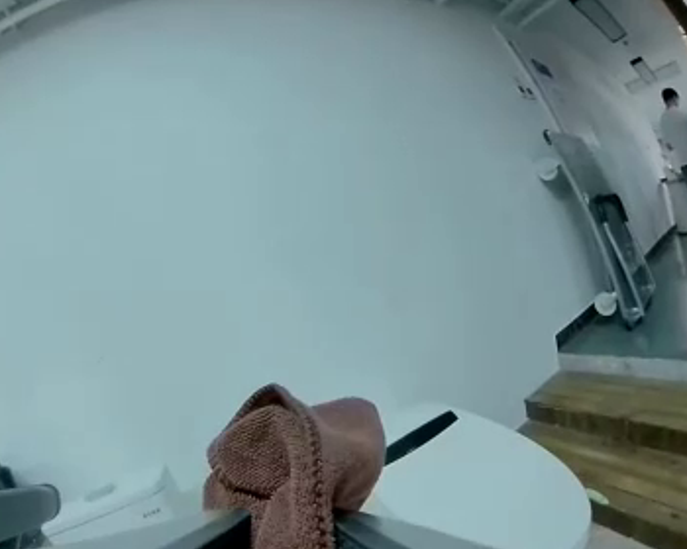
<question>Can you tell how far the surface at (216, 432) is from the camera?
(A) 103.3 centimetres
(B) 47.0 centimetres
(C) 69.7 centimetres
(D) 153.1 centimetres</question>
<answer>C</answer>
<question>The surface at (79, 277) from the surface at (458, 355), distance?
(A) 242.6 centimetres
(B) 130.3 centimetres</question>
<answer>B</answer>
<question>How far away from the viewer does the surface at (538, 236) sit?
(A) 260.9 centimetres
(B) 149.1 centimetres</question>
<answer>B</answer>
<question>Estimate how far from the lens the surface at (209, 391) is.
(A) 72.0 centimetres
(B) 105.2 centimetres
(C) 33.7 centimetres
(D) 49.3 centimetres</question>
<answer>A</answer>
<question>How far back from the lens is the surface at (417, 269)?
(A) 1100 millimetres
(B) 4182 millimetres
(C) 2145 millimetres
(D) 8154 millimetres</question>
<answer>A</answer>
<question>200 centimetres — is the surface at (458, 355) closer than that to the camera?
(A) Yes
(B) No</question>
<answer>A</answer>
